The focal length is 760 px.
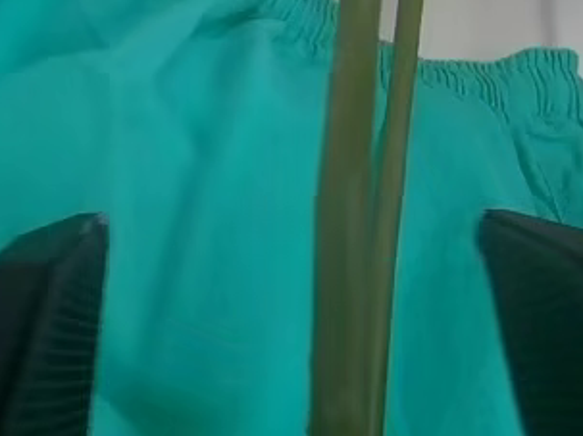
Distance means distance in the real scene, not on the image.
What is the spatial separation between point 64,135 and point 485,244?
109mm

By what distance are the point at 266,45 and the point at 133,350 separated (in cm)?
9.9

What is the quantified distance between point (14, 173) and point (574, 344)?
132mm

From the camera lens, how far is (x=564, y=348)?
0.271ft

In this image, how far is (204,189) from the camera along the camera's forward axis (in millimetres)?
187

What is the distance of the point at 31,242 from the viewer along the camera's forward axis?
9.1 cm

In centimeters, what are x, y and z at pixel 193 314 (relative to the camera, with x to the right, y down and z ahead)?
(-2.3, 2.2, 17.3)

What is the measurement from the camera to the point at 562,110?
0.256m

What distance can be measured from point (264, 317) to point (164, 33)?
0.079 m

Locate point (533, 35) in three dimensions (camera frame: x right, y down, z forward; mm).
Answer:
(103, -78, 325)

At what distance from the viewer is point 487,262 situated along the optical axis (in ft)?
0.351

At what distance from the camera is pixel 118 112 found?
0.594 feet

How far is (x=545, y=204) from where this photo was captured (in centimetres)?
24.2

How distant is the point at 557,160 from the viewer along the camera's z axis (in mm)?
250

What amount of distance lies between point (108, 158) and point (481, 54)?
0.183 meters

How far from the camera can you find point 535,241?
3.63 inches

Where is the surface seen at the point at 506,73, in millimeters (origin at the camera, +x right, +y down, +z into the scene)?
(73, -49, 260)

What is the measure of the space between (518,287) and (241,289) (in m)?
0.095
